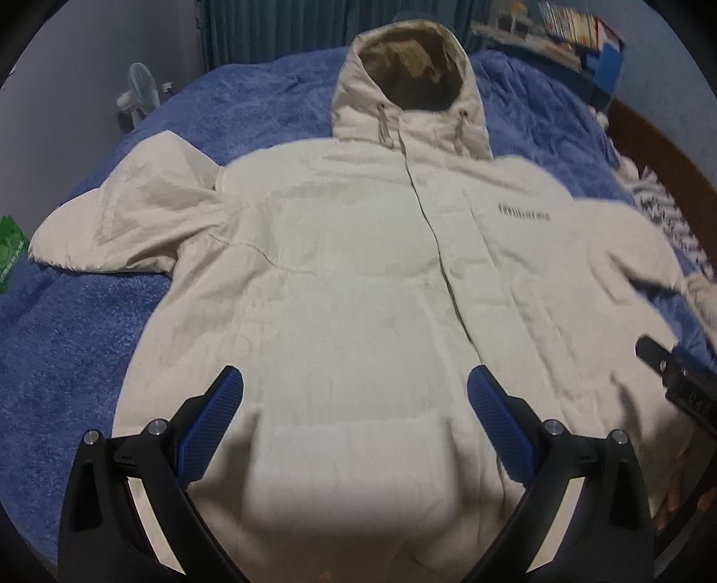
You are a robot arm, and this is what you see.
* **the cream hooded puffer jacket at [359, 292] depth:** 22 cm
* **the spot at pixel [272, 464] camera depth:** 11 cm
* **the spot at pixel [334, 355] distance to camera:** 17 cm
